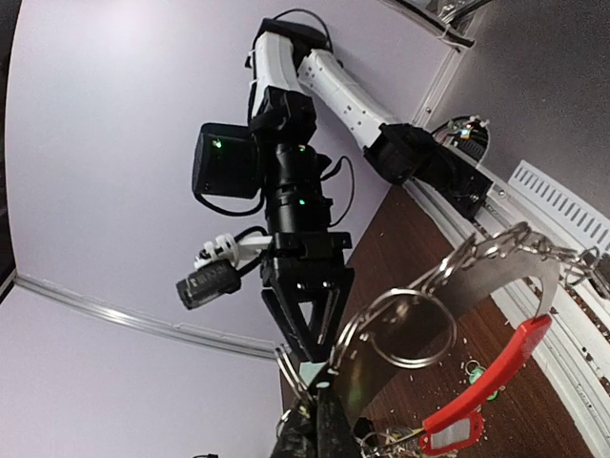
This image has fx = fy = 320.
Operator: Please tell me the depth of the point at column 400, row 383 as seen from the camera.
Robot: Around 18.3 inches.
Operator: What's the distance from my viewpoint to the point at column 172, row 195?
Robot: Around 26.6 inches.
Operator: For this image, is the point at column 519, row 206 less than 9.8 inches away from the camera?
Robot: Nope.
